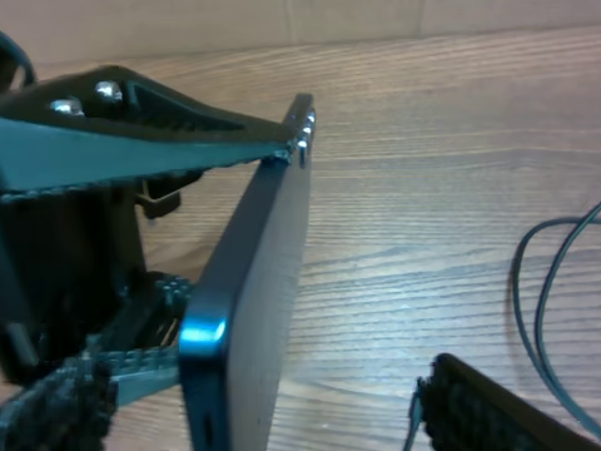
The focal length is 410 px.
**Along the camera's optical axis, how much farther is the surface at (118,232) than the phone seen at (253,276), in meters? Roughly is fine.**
0.09m

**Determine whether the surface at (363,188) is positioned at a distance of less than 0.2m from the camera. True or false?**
false

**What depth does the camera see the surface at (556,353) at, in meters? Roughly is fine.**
0.33m

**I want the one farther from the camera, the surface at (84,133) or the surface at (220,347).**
the surface at (84,133)

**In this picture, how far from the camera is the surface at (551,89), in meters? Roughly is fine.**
0.43m

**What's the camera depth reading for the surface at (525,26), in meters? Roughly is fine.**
0.46m

